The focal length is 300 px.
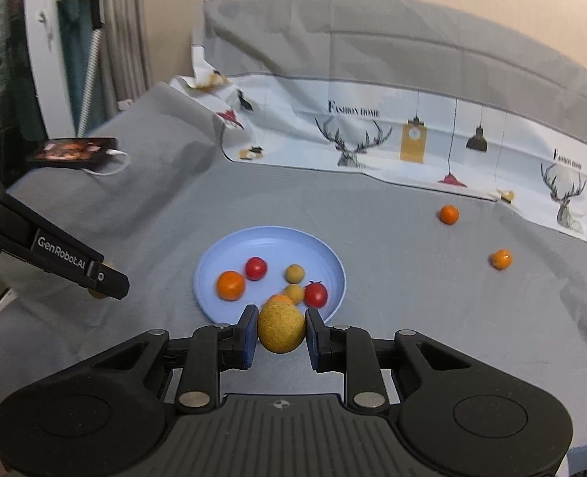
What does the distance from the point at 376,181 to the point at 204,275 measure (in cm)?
40.4

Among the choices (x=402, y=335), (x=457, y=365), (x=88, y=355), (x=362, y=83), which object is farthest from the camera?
(x=362, y=83)

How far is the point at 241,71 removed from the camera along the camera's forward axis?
65.6cm

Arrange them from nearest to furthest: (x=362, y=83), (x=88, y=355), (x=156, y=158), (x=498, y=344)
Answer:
(x=88, y=355) → (x=498, y=344) → (x=156, y=158) → (x=362, y=83)

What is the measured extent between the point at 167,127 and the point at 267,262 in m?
0.31

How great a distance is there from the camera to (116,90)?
29.94 inches

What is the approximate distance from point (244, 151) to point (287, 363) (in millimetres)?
537

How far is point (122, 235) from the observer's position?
39.8 centimetres

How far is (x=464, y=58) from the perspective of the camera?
511 millimetres

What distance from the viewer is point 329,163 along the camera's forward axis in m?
0.66

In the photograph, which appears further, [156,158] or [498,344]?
[156,158]

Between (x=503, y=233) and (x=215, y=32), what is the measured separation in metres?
0.83

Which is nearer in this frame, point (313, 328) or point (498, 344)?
point (313, 328)

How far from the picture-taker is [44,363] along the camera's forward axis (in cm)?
21.6

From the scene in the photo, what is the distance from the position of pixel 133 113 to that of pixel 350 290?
477mm

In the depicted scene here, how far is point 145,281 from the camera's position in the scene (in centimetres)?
38.1

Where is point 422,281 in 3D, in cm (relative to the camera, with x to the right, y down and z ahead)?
(19.1, 6.2, 40.4)

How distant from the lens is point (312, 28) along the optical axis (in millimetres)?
581

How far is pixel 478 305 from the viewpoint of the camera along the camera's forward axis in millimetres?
367

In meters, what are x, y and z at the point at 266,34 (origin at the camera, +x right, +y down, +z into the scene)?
(-0.061, -0.504, 0.606)

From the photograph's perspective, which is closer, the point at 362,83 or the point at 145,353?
the point at 145,353

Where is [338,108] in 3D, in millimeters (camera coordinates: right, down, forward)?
(108, -310, 656)

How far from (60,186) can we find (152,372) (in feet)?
1.24
